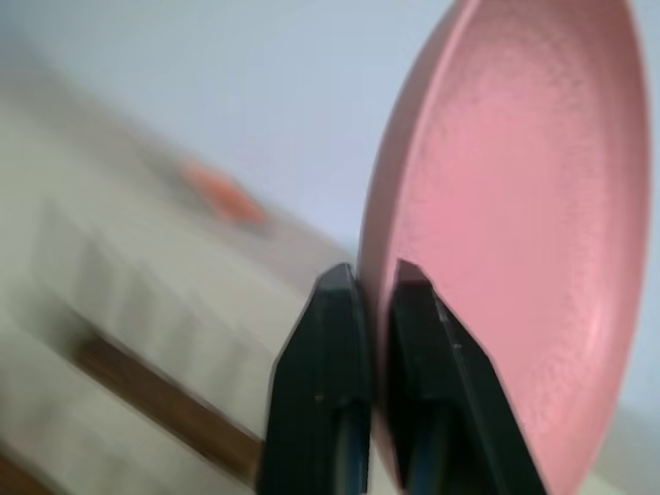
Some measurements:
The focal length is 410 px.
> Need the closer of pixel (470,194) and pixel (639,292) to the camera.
Pixel (470,194)
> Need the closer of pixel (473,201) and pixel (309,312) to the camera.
Pixel (309,312)
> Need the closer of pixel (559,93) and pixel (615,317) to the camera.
Pixel (559,93)
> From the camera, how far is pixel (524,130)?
147 mm
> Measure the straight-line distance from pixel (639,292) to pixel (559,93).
116 mm
